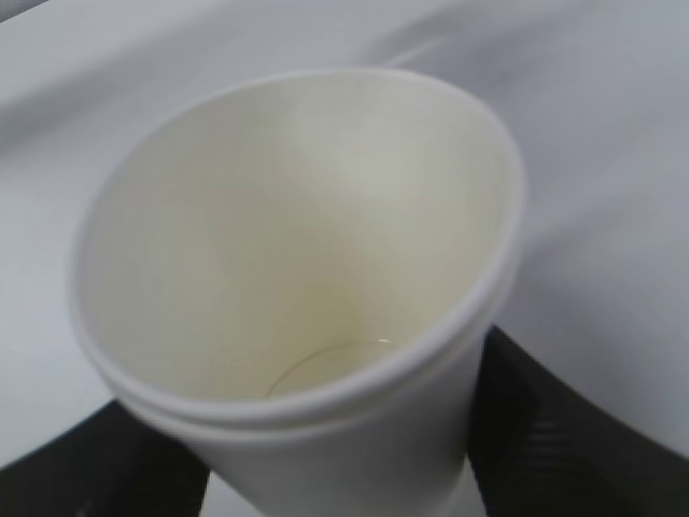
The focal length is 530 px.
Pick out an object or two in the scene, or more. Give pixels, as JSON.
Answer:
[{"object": "cup", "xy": [292, 248]}]

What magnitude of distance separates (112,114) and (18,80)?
164 millimetres

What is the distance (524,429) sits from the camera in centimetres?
9.0

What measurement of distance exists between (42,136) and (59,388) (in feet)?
0.745

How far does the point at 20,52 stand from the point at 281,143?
513mm

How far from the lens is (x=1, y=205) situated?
319mm

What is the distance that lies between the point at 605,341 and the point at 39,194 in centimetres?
30.8

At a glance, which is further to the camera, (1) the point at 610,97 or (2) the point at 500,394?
(1) the point at 610,97

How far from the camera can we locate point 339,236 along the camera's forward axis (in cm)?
13.9

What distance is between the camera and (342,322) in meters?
0.164

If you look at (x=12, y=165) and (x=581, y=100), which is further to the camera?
(x=12, y=165)

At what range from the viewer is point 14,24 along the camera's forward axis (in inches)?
22.93

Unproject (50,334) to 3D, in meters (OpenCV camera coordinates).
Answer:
(-0.129, 0.041, 0.231)

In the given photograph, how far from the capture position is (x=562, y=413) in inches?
3.23

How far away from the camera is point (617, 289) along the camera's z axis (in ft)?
0.564

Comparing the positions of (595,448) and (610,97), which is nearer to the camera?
(595,448)

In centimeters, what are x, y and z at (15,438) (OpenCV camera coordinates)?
(-12.3, 7.4, 19.8)

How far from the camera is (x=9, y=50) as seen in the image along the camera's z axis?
1.718ft
